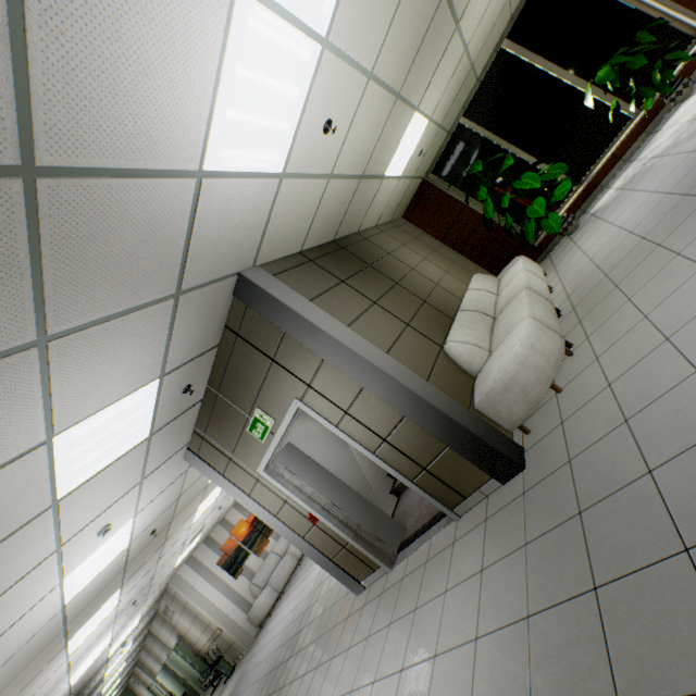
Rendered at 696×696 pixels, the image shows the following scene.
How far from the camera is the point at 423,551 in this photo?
396 cm

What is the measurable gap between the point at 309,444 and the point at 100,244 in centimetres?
501

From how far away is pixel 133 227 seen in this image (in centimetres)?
213

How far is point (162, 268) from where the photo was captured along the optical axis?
2.55 m

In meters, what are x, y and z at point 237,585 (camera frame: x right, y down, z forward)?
(-3.74, 8.06, 11.80)

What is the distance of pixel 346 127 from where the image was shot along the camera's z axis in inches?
143

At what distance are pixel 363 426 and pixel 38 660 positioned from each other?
631 cm

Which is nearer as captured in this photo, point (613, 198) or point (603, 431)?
point (603, 431)

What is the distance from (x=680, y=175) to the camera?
13.3 feet

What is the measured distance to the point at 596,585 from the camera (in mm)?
1824

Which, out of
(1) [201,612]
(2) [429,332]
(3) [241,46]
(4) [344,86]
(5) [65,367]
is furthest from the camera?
(1) [201,612]

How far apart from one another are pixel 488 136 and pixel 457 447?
7.10 m

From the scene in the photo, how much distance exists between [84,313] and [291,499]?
140 inches

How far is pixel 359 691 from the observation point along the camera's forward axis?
131 inches

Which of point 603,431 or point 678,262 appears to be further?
point 678,262

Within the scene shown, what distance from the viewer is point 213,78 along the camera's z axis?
6.56ft

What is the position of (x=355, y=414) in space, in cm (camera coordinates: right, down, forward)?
(8, 71, 371)

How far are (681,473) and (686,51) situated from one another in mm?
8109

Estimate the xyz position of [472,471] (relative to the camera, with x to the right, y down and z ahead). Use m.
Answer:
(1.22, 1.21, 3.40)

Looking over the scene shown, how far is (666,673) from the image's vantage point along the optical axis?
134 centimetres

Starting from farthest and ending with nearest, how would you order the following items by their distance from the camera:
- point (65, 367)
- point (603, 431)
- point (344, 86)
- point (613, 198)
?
point (613, 198) > point (344, 86) > point (603, 431) > point (65, 367)

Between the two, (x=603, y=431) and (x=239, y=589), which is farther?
(x=239, y=589)

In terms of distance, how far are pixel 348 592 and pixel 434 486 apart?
10.3 feet
